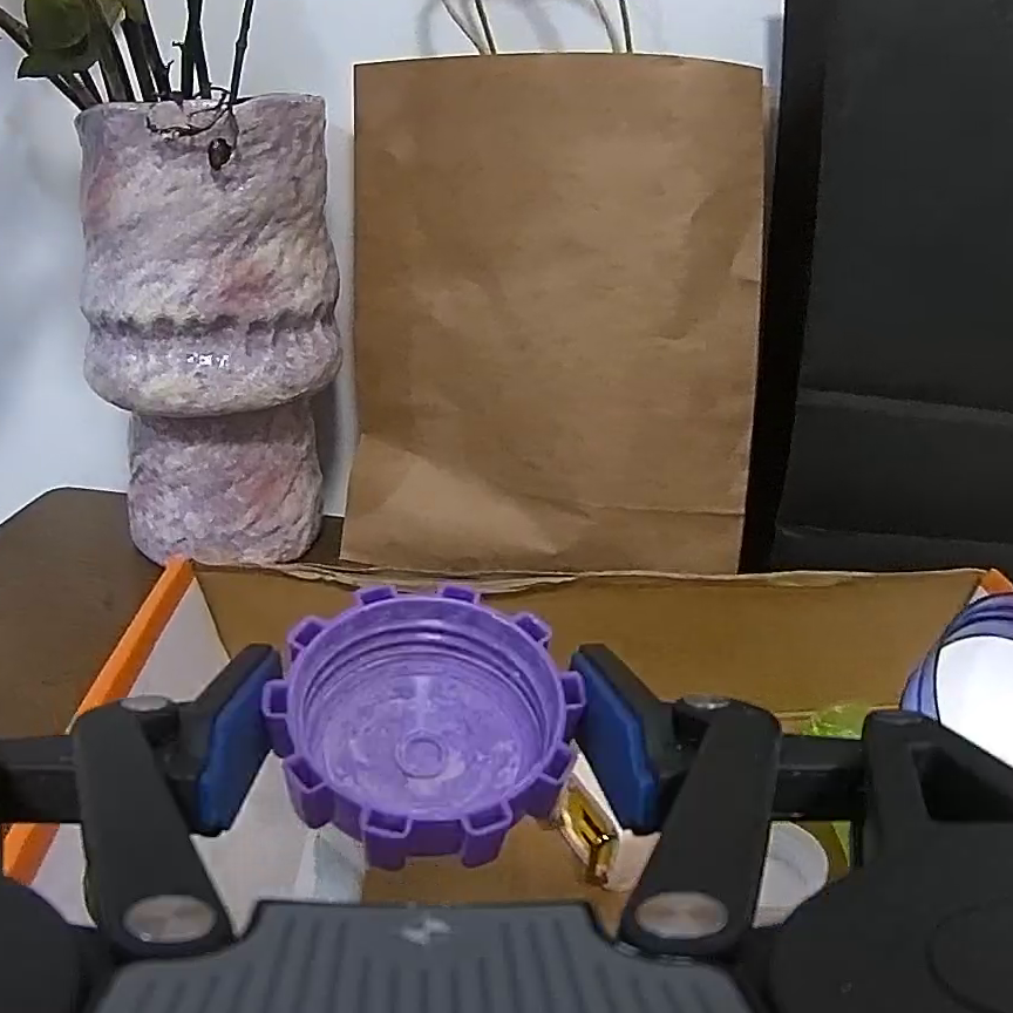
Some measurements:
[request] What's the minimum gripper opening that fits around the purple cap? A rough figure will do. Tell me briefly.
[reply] 5 cm, roughly.
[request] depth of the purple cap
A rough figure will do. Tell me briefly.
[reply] Looks like 15 cm.
